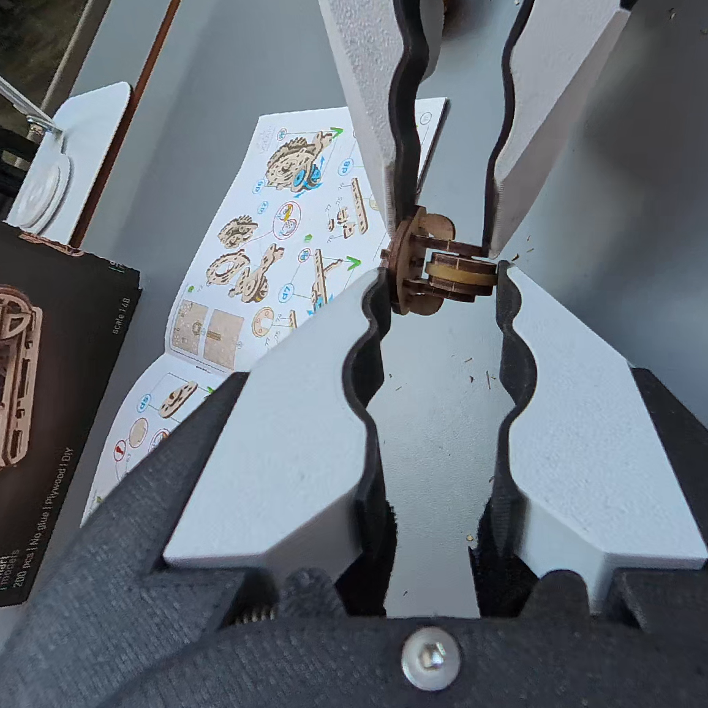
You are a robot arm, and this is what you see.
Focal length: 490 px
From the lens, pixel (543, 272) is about 16.3 centimeters away.
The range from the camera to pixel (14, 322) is 30.4 centimeters.
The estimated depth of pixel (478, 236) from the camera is 18.5 centimeters.
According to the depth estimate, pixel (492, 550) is 15.5 centimeters from the camera.
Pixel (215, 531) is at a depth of 7.3 centimeters.
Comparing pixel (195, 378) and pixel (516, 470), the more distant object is pixel (195, 378).
